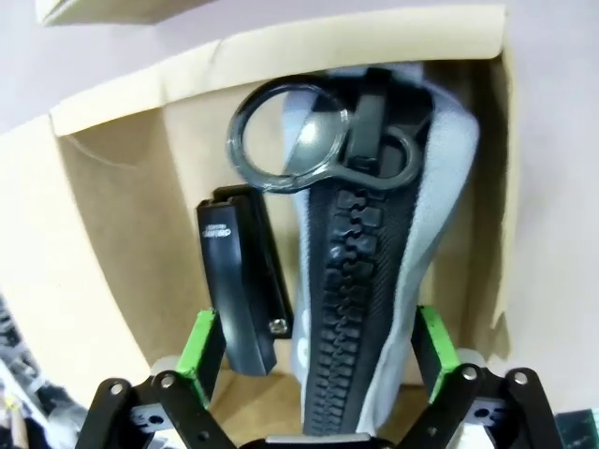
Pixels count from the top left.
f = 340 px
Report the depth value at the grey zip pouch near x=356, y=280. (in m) 0.105
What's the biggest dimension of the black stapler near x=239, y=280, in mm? 121
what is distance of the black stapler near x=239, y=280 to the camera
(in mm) 185
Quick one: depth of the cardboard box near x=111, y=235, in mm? 164
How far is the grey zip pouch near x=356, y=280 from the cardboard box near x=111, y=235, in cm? 13.4
